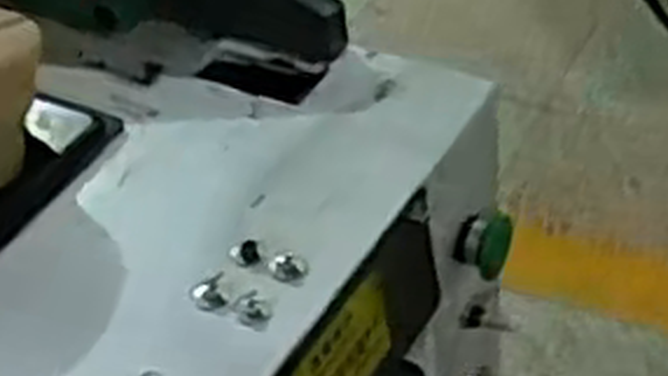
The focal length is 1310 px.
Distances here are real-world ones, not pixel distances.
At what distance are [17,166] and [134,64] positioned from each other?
0.432 feet

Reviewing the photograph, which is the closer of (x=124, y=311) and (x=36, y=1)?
(x=124, y=311)

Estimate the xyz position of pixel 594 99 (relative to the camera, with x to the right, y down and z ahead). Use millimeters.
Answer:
(414, -142, 2161)

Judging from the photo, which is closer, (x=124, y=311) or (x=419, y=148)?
(x=124, y=311)

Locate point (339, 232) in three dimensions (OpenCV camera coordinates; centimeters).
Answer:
(0.3, 2.4, 70.1)

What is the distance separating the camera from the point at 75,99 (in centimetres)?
80.4

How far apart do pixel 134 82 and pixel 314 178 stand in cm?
15.1

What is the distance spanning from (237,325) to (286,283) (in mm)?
36

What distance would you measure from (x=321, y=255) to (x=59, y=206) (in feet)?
0.492

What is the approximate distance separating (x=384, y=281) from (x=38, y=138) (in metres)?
0.217

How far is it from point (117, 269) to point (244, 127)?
0.129m

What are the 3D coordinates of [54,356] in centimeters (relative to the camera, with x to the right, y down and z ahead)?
(-13.9, 8.4, 64.2)

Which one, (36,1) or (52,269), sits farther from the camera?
(36,1)

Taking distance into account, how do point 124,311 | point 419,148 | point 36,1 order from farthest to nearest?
point 36,1
point 419,148
point 124,311

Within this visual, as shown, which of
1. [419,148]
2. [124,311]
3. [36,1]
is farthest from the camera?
[36,1]

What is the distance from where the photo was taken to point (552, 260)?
74.42 inches

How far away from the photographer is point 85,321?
660mm

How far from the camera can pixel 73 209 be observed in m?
0.715

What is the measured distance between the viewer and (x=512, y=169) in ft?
6.937

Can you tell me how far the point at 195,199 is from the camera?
730 mm

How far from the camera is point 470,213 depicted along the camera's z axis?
80.7cm

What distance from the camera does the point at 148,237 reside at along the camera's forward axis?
71.0 cm

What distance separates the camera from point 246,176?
74.1cm
